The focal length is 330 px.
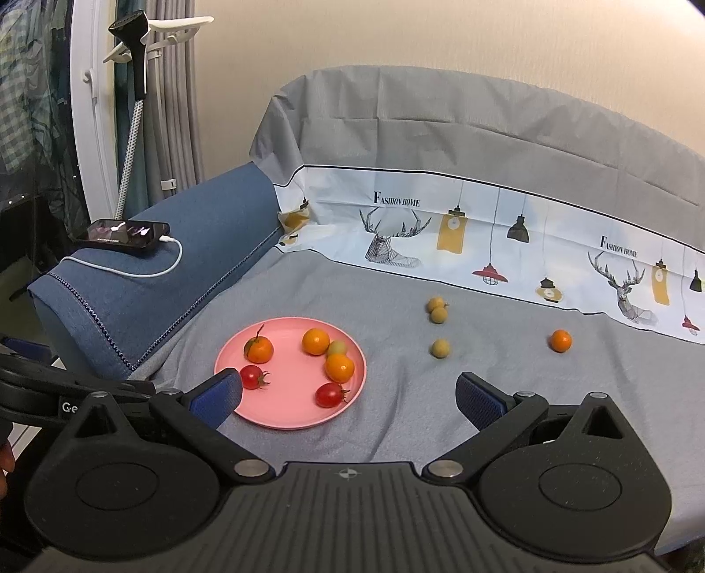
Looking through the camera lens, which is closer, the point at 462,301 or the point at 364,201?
the point at 462,301

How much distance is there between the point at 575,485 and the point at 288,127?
33.35 inches

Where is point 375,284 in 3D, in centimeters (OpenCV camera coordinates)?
(4.9, -2.2, 63.4)

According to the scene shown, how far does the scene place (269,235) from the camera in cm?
72.2

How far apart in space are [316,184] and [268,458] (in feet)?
2.096

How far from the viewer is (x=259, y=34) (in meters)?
0.769

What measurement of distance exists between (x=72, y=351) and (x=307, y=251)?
50.7 centimetres

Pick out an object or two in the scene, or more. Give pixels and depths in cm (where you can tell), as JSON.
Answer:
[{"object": "blue sofa armrest", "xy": [169, 278]}, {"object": "phone", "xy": [124, 234], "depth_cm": 39.9}, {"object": "printed white cloth band", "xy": [485, 238]}, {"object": "pink plate", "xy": [287, 410], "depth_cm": 38.1}]

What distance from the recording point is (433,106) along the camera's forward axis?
0.655 m

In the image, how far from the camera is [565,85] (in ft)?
1.918

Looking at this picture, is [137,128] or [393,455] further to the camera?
[137,128]

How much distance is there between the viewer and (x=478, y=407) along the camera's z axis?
0.364ft

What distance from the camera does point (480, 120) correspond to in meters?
0.640

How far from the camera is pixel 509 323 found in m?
0.540

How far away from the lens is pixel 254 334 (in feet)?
1.552

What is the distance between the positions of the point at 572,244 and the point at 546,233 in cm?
7.8

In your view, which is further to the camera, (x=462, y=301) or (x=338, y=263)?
(x=338, y=263)

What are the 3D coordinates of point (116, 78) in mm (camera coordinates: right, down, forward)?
(-730, -679, 661)
